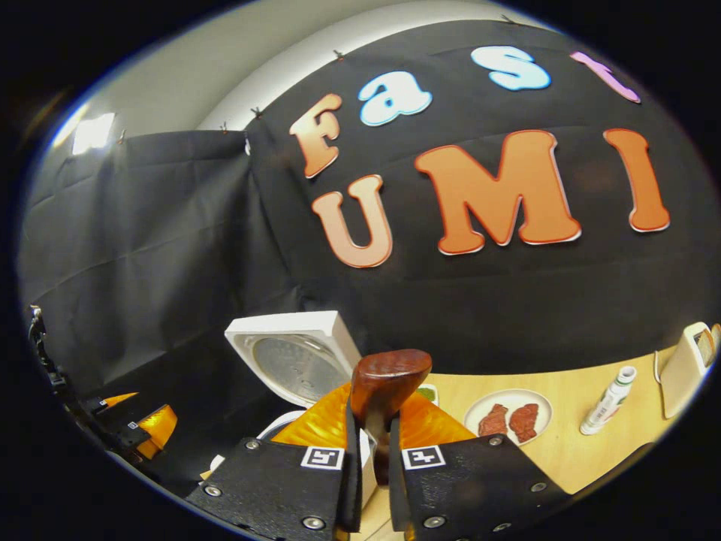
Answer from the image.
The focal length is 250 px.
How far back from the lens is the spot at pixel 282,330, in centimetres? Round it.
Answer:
around 30 centimetres
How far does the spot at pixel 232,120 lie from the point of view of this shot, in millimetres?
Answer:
around 957 millimetres
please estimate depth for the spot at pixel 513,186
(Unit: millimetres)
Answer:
around 453 millimetres
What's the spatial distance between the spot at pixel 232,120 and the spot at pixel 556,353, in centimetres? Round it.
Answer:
around 183 centimetres
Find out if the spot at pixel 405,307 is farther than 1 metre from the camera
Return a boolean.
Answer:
false
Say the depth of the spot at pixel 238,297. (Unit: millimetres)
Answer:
around 1045 millimetres
